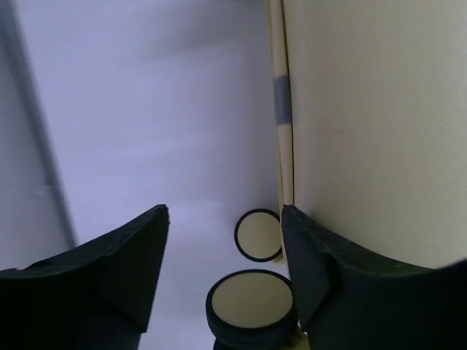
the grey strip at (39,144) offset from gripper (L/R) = 0.27 m left.
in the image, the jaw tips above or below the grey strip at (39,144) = Below.
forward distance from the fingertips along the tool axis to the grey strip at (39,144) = 0.21 m.
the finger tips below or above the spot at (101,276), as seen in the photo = Above.
